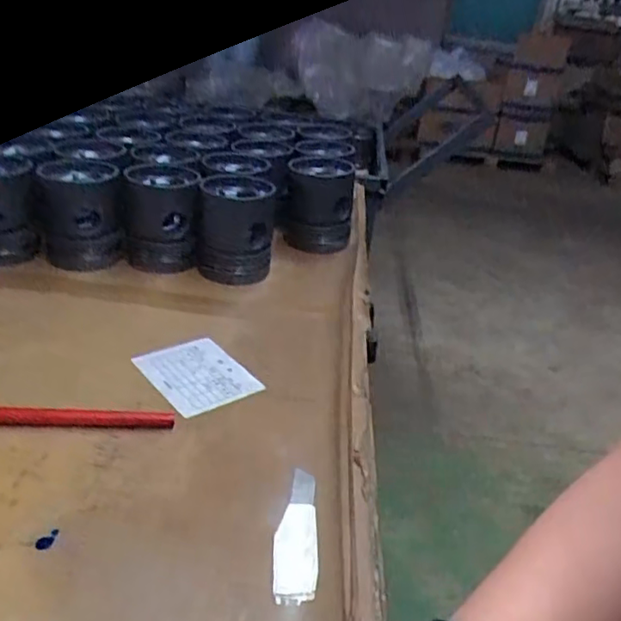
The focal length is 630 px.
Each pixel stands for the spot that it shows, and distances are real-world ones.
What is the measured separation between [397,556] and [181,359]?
1325mm

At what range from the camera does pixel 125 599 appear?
0.382m

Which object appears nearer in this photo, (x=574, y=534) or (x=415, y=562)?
(x=574, y=534)

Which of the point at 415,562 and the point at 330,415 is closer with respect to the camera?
the point at 330,415

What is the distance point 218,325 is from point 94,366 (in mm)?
145

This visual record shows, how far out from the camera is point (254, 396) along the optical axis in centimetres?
58.1

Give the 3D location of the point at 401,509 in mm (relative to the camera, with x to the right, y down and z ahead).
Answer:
(273, 599, 1903)

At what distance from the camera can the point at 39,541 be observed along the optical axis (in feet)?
1.357

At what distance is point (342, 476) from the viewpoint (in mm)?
498

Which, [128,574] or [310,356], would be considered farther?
[310,356]

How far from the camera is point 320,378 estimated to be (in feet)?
2.013

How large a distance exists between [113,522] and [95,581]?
47 millimetres

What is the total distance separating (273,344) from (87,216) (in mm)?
319

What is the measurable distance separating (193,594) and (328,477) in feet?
0.468

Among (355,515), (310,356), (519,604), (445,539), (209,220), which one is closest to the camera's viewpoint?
(519,604)

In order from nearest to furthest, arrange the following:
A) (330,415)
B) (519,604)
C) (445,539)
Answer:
1. (519,604)
2. (330,415)
3. (445,539)

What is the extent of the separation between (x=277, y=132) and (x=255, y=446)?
770 mm

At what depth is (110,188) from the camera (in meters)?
0.803

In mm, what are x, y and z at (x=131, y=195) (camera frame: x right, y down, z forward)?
(-228, -146, 806)

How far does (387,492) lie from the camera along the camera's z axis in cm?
195.3

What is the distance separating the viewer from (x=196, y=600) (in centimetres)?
38.8

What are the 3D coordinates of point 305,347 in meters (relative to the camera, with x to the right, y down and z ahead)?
(-0.005, 0.039, 0.657)

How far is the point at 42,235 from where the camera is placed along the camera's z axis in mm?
764
